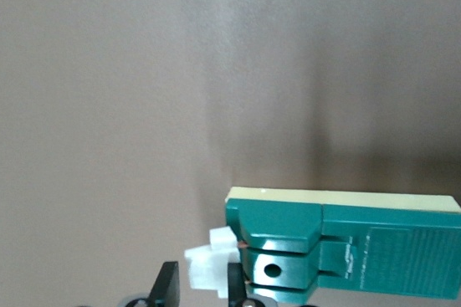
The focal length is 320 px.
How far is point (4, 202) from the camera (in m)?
0.253
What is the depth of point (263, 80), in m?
0.169
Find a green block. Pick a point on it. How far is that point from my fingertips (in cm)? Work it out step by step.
Where the fingertips would meet: at (200, 284), depth ≈ 16.4 cm
Green block: at (306, 247), depth ≈ 14.6 cm
Forward = object depth - fingertip depth = 14.6 - 16.4 = -1.8 cm
Right of the fingertips ≈ 4.9 cm
Down from the fingertips ≈ -2.4 cm
Straight-line distance = √(forward² + right² + down²) = √((-1.8)² + 4.9² + (-2.4)²) = 5.7 cm
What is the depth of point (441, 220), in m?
0.146
